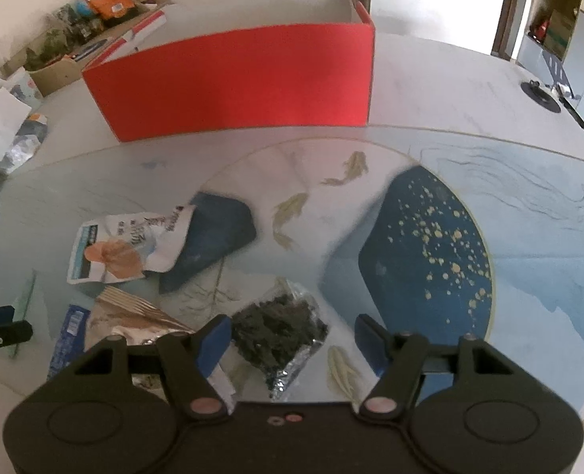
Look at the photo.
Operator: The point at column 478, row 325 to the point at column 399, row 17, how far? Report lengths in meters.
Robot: about 1.162 meters
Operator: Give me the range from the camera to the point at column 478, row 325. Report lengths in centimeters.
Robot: about 16.3 centimeters
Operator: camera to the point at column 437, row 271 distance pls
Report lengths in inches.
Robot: about 7.3 inches
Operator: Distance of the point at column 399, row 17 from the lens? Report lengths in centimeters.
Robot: about 84.2 centimeters
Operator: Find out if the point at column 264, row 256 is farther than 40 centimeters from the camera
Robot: no
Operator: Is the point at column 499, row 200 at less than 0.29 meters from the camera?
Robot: yes
